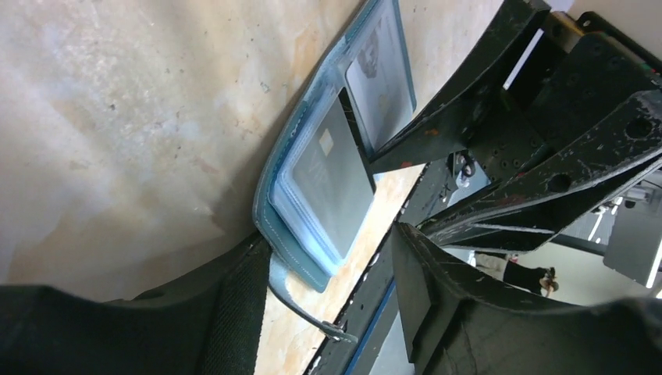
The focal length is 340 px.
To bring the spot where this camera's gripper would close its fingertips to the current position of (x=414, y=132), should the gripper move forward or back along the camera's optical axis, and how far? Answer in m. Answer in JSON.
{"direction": "forward", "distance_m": 0.043}

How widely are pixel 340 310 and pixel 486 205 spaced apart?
14.2 cm

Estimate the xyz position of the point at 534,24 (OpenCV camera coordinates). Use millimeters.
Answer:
(96, -79, 161)

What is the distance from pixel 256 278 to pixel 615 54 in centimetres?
16.9

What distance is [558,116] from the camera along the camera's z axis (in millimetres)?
167

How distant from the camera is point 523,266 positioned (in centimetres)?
414.5

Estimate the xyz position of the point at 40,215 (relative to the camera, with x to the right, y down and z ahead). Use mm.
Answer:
(-70, 7, 79)

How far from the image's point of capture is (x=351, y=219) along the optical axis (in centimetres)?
19.5

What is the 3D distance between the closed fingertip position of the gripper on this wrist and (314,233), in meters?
0.016

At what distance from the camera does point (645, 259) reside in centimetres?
85.4

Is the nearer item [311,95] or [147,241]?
[147,241]

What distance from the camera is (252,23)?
0.388ft

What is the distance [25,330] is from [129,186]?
7.0 centimetres

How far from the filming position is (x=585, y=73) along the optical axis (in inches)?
5.94

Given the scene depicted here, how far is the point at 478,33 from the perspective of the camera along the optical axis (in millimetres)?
411

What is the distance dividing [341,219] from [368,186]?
34mm

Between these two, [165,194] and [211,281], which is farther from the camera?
[165,194]

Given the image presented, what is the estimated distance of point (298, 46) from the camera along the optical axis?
14.1 cm

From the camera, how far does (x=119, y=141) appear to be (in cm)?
9.0

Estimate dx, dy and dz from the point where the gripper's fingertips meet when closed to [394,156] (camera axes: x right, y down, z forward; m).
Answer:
(0.035, -0.038, 0.055)

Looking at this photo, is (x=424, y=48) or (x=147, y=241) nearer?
(x=147, y=241)

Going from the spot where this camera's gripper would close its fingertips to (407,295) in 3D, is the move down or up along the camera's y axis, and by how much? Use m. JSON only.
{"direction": "down", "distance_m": 0.019}

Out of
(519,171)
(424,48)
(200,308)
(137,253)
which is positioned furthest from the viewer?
(424,48)

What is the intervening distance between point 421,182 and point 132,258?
28.7cm

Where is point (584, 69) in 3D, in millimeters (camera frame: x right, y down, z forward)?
(112, -54, 151)

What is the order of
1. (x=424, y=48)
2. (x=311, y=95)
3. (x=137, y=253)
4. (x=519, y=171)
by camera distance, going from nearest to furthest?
1. (x=137, y=253)
2. (x=311, y=95)
3. (x=519, y=171)
4. (x=424, y=48)

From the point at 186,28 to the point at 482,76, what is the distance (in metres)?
0.142
